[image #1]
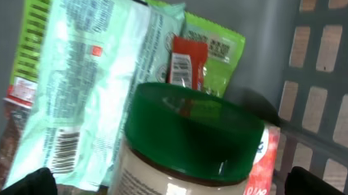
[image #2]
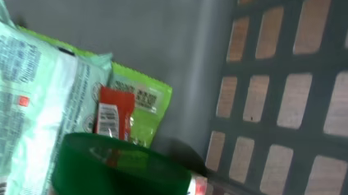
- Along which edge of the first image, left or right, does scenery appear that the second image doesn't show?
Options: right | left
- left
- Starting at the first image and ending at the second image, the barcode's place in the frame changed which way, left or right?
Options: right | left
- left
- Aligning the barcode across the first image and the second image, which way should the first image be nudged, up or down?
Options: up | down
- down
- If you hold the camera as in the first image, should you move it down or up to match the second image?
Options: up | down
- up
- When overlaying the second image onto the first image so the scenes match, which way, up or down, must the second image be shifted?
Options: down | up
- up
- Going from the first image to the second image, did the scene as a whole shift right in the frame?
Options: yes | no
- no
